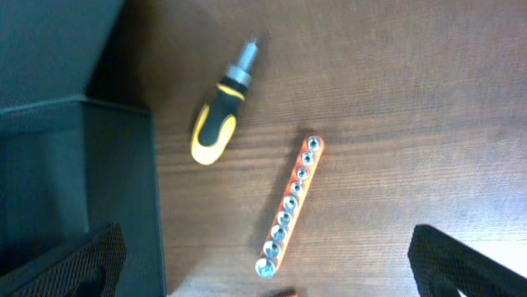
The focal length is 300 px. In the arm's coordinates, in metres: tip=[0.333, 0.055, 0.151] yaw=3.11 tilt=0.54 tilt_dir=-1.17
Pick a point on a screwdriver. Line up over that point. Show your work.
Screwdriver: pixel (215, 126)
Spot straight below the gripper: (313, 183)
Offset right in the picture ~ -0.077 m
Offset up in the picture ~ 0.047 m
Picture right, in the arm's axes = (cos(yaw), sin(yaw)) = (cos(3.11), sin(3.11)) = (-1.000, 0.032)
Picture up, in the arm's axes = (-sin(yaw), cos(yaw)) = (-0.032, -1.000)
Move = offset right * picture right + offset up * picture up = -0.077 * (-1.000, 0.032) + 0.047 * (-0.032, -1.000) = (0.075, -0.049) m
New position = tip + move = (0.333, 0.055) + (0.075, -0.049) = (0.408, 0.006) m
Length of the move = sqrt(0.075**2 + (-0.049)**2) = 0.090 m
Lined up before moving (within 0.02 m)? 0.090 >= 0.02, so no
